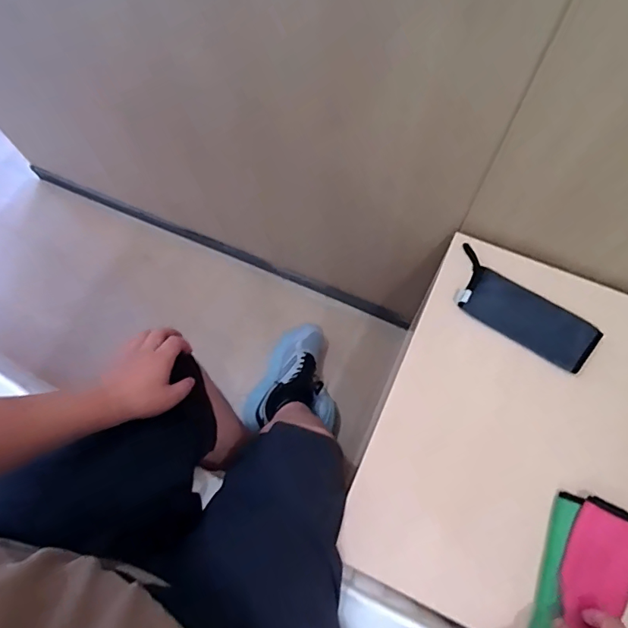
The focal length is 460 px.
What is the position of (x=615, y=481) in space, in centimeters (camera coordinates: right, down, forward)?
(38.1, 21.2, 58.8)

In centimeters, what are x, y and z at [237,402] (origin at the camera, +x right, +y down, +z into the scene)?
(-18.4, 21.2, 111.2)

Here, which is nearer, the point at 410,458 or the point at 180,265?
the point at 410,458

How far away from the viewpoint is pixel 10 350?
117.7cm

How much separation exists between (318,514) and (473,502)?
199 millimetres

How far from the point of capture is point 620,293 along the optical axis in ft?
2.164

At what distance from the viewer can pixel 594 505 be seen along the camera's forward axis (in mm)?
566

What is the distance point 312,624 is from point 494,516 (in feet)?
0.842

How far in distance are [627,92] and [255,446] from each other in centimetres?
55.6

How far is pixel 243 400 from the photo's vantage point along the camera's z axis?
1.102 m

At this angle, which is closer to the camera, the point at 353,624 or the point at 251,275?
the point at 353,624

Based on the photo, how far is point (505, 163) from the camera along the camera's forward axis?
58.9cm

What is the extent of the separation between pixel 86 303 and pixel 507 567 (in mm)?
1055

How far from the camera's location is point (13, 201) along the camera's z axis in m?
1.381

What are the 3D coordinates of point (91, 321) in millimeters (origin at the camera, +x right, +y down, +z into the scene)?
(-562, 20, 1173)

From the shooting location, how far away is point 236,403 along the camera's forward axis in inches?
43.82

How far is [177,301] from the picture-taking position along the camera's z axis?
3.990 ft

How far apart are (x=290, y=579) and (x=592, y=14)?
0.648 meters

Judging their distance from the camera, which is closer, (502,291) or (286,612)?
(286,612)

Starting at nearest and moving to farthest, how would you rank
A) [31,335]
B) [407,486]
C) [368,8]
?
[368,8] → [407,486] → [31,335]

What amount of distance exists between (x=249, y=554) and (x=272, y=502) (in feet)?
0.216

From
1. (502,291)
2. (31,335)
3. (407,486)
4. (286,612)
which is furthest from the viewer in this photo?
(31,335)

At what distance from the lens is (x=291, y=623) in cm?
53.5
